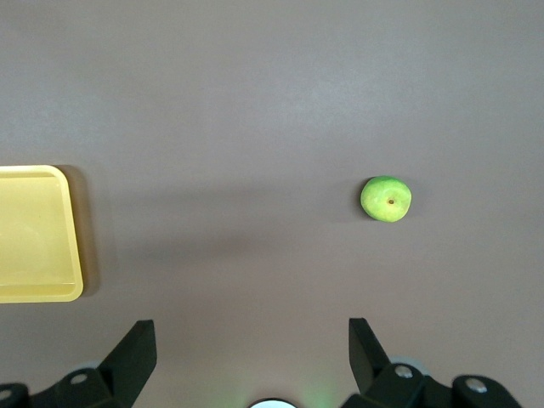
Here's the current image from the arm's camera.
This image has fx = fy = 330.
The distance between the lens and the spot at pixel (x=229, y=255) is 63.5 centimeters.
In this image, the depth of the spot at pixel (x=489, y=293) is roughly 64.3 centimeters.
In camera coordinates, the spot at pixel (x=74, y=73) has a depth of 57.3 centimeters.
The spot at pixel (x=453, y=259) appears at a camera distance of 63.0 centimeters.
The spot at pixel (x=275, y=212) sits 61.7 centimeters from the camera.
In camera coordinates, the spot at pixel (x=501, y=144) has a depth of 58.4 centimeters.
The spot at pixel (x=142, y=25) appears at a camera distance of 55.5 centimeters.
